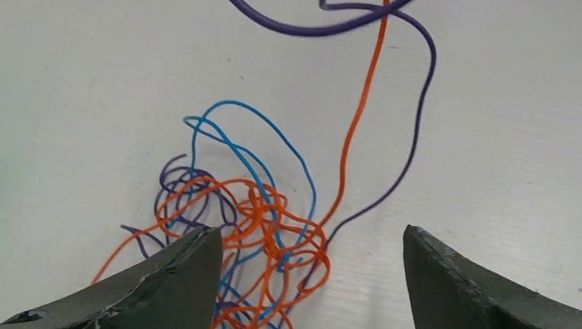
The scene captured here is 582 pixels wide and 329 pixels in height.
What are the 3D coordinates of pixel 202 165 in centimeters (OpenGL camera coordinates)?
(-5.4, -0.1, -26.7)

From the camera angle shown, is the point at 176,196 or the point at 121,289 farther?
the point at 176,196

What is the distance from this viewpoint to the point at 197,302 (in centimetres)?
12.0

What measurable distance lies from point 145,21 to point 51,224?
0.150 m

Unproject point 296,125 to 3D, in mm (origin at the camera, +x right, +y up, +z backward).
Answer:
(3, 24, -272)

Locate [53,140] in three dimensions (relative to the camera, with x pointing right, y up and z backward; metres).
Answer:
(-0.150, 0.015, -0.281)

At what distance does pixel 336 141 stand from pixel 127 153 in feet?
0.422

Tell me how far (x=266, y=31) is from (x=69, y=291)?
0.202 m

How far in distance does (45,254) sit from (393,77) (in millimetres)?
235

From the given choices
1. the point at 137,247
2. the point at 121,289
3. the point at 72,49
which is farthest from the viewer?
the point at 72,49

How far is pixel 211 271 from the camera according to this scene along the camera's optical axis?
136mm

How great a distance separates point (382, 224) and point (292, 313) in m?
0.070

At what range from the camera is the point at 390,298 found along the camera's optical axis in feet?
0.750

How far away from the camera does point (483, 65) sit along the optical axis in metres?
0.277

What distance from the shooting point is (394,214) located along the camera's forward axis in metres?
0.246

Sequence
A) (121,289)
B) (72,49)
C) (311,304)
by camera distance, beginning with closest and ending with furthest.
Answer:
(121,289) → (311,304) → (72,49)

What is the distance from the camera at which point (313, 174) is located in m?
0.259

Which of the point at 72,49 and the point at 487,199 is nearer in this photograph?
the point at 487,199

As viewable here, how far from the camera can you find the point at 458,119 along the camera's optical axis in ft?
0.867

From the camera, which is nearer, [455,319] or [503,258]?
[455,319]

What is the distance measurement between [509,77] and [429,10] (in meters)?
0.071

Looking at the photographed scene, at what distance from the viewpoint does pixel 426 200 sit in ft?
0.810

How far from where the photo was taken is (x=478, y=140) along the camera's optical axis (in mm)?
258
